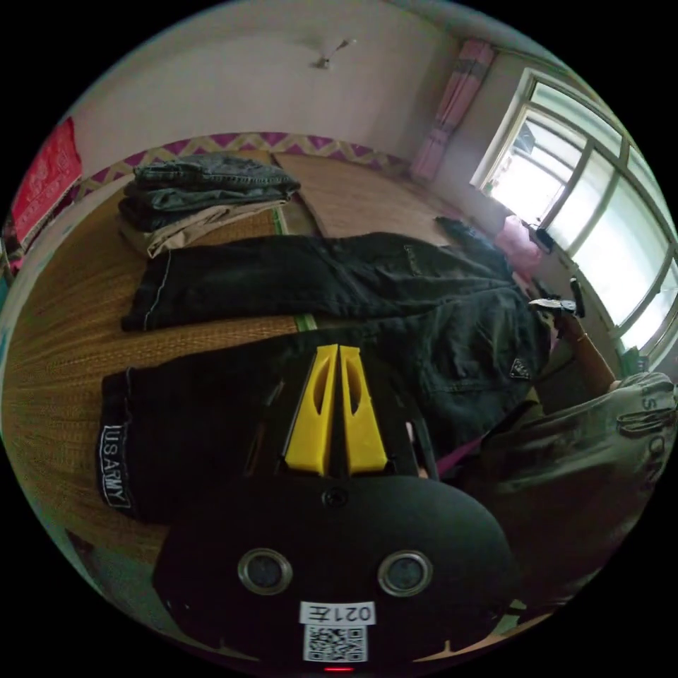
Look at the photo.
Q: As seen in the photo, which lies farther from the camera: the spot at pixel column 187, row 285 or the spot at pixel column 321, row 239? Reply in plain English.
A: The spot at pixel column 321, row 239 is deeper.
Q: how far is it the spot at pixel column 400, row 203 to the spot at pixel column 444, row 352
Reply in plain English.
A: Roughly 1053 mm in a straight line.
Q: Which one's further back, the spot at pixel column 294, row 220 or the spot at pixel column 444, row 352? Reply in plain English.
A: The spot at pixel column 294, row 220 is the farther one.
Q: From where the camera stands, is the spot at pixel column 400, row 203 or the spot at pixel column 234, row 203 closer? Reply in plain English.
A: Closer: the spot at pixel column 234, row 203
